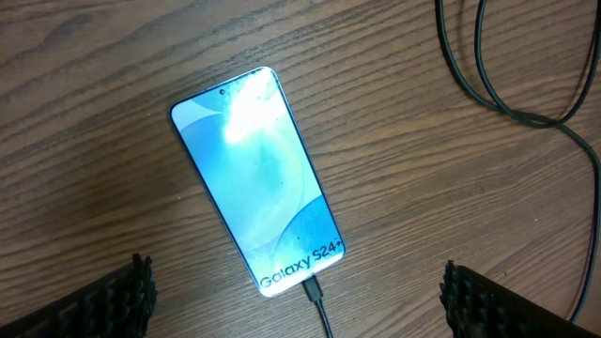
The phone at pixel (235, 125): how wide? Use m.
I'd put it at 0.074 m.

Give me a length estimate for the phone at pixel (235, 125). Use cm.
Somewhere around 15.6 cm.

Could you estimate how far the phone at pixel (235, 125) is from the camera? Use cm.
That's 20.3 cm.

